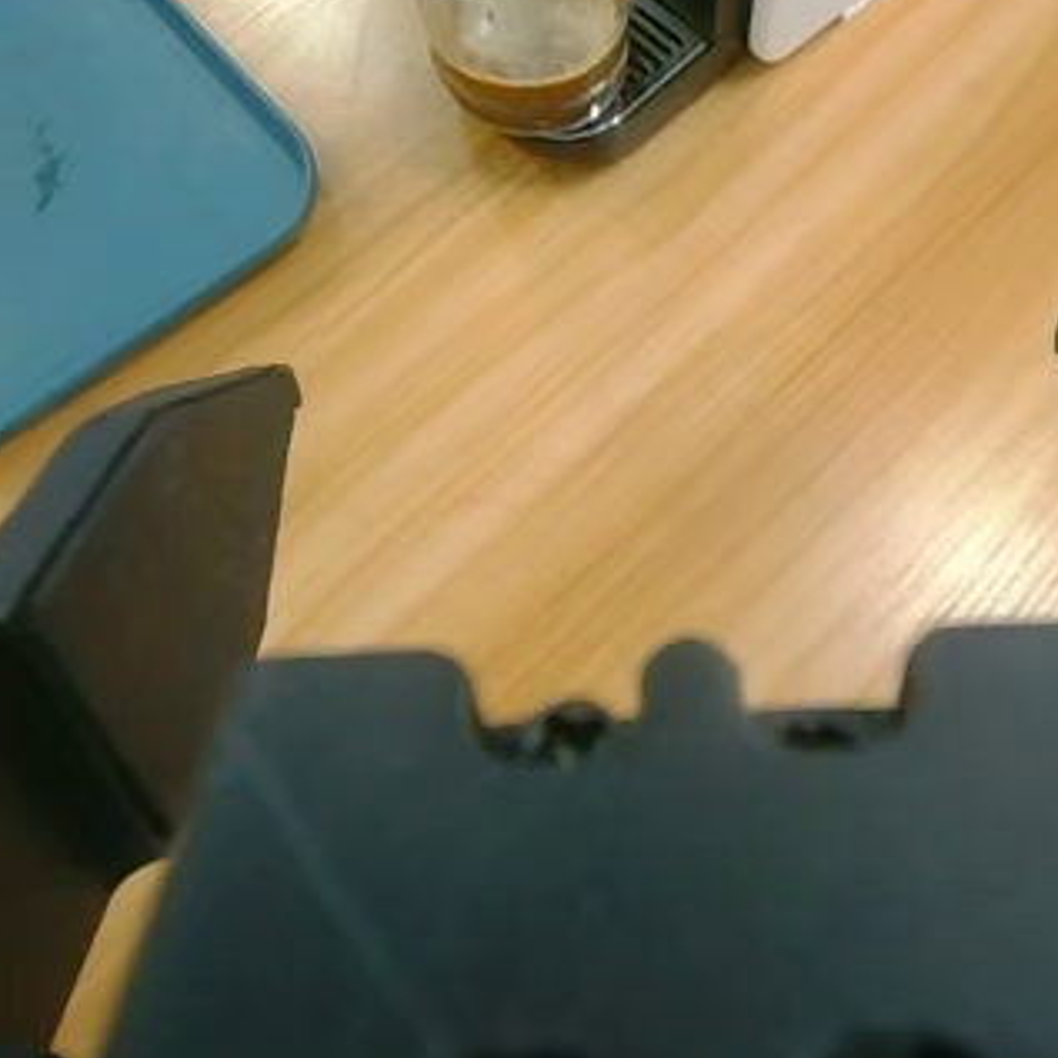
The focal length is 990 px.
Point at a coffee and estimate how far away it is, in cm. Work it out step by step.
Position in the image: (542, 101)
Edges: (454, 96), (614, 84)
Size in pixels = √((614 − 454)² + (96 − 84)²) = 160 px
Real size ≈ 5.4 cm
Depth = focal length × real size ÷ size in pixels = 990 × 5.4 ÷ 160 = 33.4 cm
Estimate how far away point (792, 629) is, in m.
0.305
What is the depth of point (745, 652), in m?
0.302
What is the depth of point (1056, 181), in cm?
36.6
